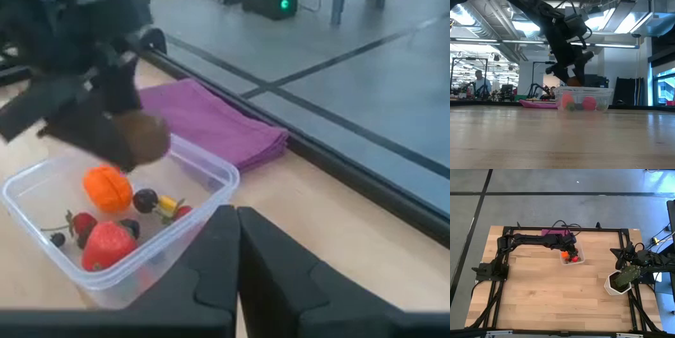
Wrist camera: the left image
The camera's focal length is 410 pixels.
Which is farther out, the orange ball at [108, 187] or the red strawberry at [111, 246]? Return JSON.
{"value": "orange ball"}

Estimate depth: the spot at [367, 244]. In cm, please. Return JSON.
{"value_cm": 39.3}

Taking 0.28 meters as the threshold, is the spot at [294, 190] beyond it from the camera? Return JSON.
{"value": true}

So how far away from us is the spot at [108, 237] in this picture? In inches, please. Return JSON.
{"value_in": 13.7}

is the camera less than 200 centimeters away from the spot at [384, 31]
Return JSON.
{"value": false}

